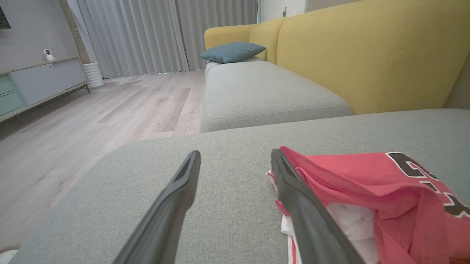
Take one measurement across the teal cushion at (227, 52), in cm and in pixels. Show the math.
Real size ≈ 65.6 cm
Edge pixels: (199, 55), (265, 49)
Apparent size = √((265 - 199)² + (55 - 49)²) = 66 px
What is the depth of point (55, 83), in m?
1.962
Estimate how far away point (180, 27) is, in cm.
321.9
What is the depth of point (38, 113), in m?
1.916
